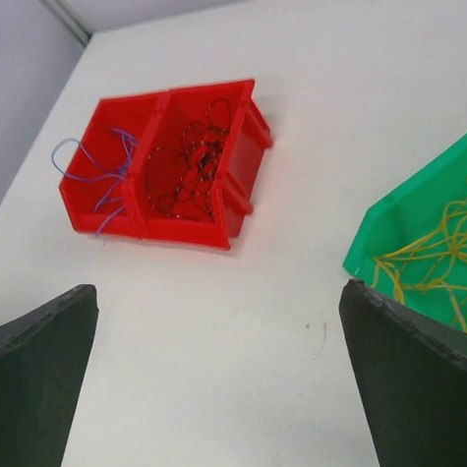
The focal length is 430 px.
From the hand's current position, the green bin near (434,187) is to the right.
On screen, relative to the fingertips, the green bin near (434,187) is higher.
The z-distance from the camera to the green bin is 327 mm.
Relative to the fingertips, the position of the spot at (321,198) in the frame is higher.
